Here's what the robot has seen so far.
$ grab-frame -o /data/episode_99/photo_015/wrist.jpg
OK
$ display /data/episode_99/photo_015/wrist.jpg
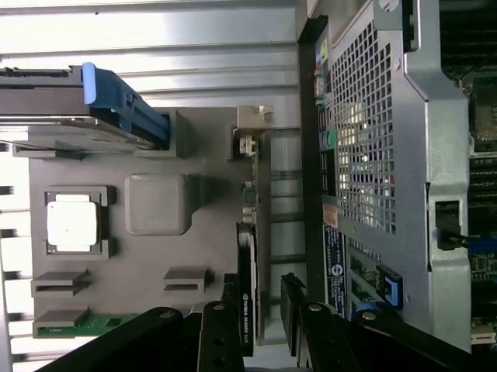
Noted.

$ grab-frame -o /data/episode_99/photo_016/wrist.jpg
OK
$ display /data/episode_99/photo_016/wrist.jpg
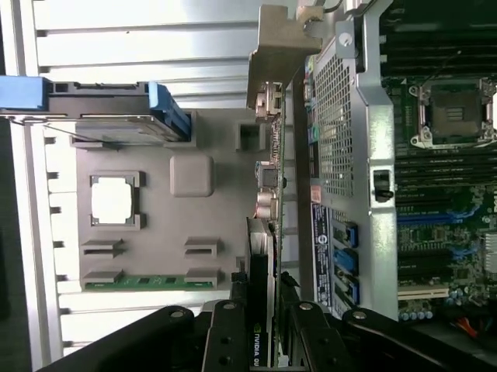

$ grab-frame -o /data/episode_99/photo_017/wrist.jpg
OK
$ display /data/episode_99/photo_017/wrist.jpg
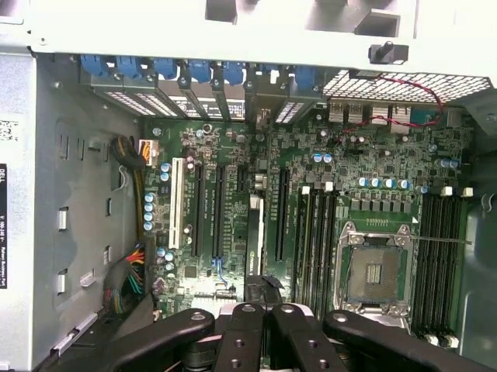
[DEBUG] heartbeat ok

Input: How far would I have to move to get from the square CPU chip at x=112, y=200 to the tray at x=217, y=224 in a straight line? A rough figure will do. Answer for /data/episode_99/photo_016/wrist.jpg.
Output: 12 cm
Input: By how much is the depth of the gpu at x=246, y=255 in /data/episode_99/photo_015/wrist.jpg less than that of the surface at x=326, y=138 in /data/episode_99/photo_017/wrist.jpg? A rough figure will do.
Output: 9 cm
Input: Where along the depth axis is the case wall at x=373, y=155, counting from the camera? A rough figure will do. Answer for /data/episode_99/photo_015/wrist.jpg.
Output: 17 cm
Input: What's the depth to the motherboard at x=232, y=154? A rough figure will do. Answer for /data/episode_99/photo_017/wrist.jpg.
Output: 30 cm
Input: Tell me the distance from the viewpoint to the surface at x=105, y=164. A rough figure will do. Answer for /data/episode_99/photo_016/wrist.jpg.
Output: 34 cm
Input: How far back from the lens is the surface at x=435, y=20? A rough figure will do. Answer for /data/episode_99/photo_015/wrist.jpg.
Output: 13 cm
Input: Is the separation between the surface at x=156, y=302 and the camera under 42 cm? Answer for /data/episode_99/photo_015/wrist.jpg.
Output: yes
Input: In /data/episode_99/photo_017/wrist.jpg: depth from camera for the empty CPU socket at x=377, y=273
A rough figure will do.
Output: 30 cm
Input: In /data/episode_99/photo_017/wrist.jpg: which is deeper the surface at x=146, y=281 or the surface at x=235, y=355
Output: the surface at x=146, y=281
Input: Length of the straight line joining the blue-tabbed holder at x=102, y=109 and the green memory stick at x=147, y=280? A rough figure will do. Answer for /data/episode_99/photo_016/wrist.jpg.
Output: 21 cm
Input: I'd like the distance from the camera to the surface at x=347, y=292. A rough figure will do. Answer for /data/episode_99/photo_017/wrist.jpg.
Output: 30 cm
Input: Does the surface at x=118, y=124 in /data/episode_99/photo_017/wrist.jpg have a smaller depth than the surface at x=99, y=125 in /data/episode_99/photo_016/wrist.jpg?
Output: no
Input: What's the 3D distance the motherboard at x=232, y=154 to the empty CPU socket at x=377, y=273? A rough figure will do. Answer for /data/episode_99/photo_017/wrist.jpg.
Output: 19 cm
